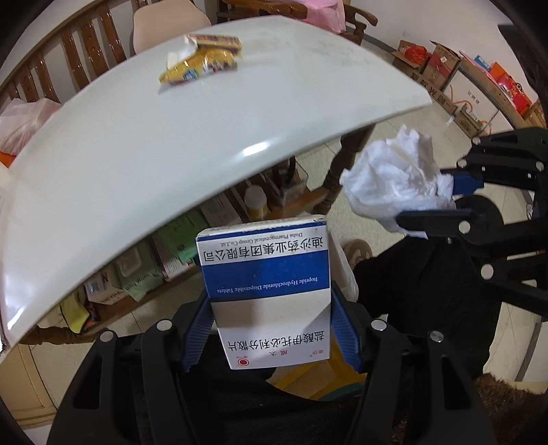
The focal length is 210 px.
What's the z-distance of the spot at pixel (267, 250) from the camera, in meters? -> Approx. 0.092 m
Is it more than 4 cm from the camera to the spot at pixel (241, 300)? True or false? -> True
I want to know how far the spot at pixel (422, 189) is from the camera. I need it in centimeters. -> Approx. 9.7 cm
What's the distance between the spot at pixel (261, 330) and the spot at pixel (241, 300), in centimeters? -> Approx. 2.0 cm
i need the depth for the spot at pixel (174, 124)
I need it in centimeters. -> Approx. 17.0 cm
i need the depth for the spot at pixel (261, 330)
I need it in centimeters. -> Approx. 9.9 cm
